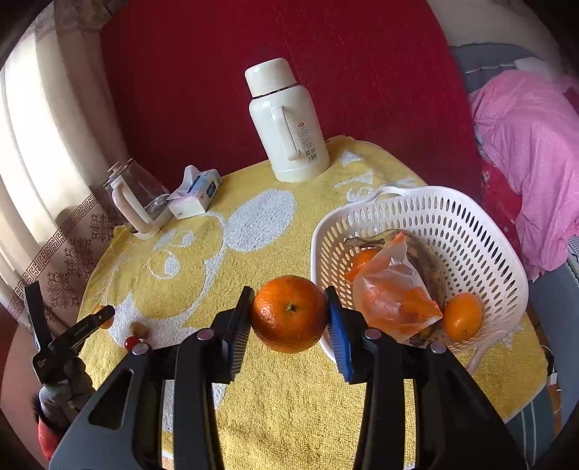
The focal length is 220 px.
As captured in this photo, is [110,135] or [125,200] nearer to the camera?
[125,200]

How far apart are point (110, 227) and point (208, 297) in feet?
2.56

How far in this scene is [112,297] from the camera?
0.36 meters

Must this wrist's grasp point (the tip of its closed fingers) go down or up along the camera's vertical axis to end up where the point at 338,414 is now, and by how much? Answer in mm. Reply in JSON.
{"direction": "down", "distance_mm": 107}

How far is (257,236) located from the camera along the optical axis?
13.47 inches

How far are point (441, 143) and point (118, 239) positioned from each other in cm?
130.4

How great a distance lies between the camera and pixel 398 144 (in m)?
0.82

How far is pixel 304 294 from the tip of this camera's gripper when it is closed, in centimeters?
3.2

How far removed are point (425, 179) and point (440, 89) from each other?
45.6 centimetres

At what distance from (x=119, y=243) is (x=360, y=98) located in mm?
1021

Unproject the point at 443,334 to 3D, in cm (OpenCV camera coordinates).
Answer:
(13.4, 8.3, 14.2)

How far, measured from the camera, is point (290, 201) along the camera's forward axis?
0.37 metres

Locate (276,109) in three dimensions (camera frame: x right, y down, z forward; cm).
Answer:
(-1.7, -20.9, 32.1)

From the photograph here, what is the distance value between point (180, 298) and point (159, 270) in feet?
0.37

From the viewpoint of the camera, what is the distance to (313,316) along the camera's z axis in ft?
0.32

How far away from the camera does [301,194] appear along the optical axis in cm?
38.0

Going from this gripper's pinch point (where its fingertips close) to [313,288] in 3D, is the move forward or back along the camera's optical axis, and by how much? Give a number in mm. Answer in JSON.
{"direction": "back", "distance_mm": 25}

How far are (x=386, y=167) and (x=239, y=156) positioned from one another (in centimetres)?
75.4

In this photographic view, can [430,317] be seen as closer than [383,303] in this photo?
Yes

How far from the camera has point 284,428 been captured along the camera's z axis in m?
0.14

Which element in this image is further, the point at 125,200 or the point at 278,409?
the point at 125,200

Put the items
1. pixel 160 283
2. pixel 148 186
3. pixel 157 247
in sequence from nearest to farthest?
1. pixel 160 283
2. pixel 157 247
3. pixel 148 186

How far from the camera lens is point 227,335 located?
0.08 metres

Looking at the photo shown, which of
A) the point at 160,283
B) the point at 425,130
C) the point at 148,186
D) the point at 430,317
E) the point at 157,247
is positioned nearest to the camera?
the point at 430,317

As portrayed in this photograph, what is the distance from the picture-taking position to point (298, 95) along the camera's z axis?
1.099 feet

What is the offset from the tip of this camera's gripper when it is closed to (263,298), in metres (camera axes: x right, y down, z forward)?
(-0.012, -0.008, -0.027)

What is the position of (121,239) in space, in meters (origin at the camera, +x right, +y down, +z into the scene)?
(-0.479, 0.006, 0.518)
